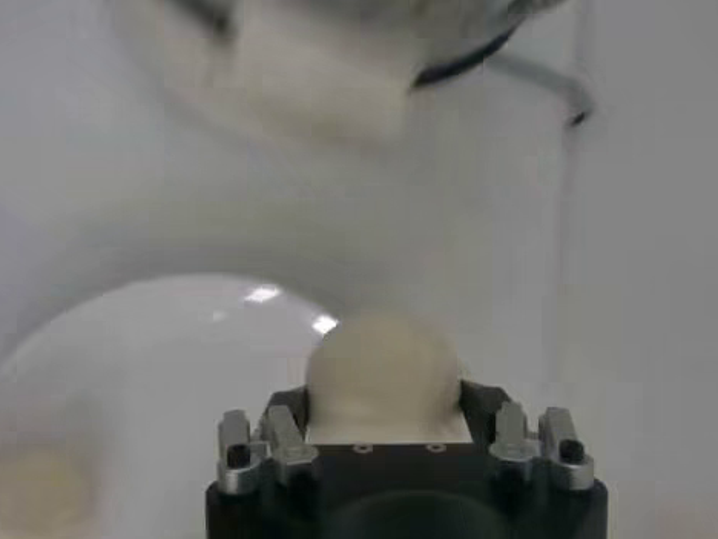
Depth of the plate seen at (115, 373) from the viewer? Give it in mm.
It's 355 mm away.
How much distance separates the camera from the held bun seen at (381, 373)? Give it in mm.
225 mm, roughly.
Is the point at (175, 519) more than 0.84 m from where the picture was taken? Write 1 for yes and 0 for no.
0
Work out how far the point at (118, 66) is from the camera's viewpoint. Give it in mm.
That's 375 mm.
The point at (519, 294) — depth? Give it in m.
About 0.495 m.
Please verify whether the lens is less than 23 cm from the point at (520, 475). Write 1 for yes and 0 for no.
1
